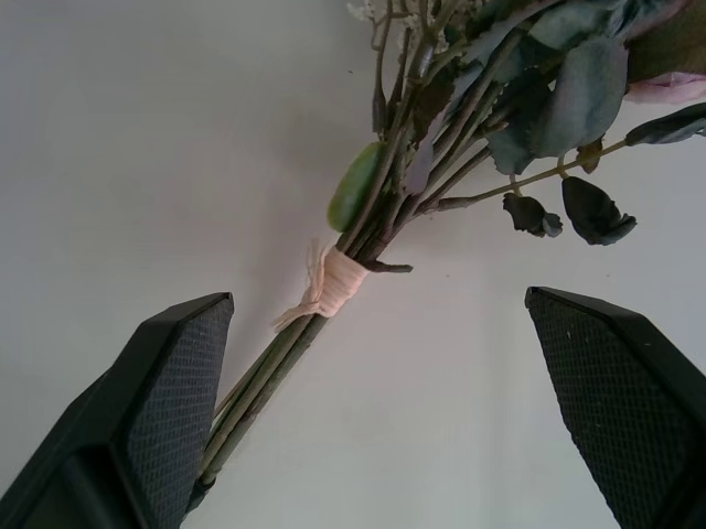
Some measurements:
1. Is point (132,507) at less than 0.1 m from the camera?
yes
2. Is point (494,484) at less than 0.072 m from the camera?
no
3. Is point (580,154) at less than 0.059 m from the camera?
no
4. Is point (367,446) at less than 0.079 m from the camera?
no
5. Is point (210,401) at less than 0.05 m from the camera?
no
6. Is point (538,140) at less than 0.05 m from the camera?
no
